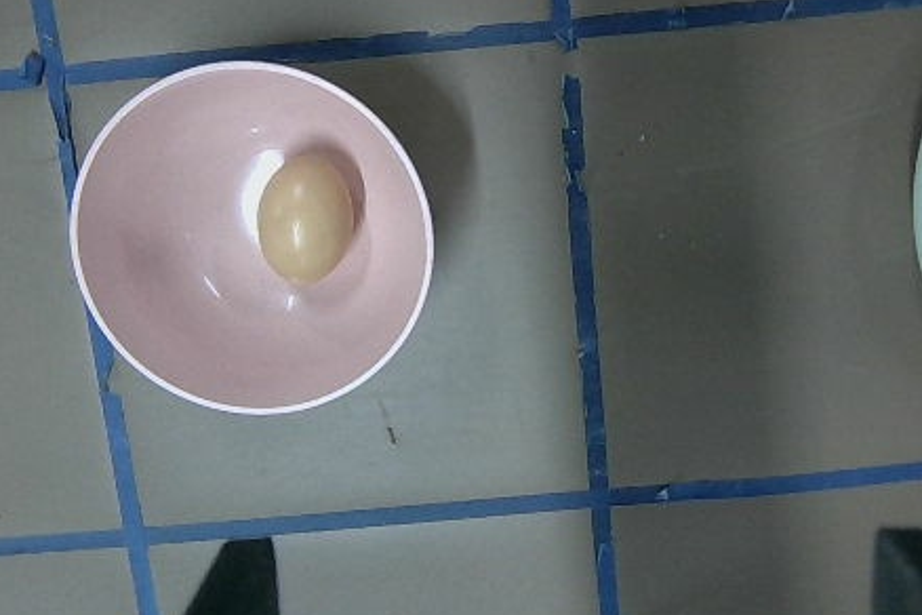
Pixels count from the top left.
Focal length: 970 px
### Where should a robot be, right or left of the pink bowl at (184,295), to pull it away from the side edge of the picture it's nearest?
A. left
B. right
B.

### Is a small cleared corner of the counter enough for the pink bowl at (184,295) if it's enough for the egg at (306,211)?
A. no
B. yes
A.

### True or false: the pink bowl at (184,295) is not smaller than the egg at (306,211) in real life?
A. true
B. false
A.

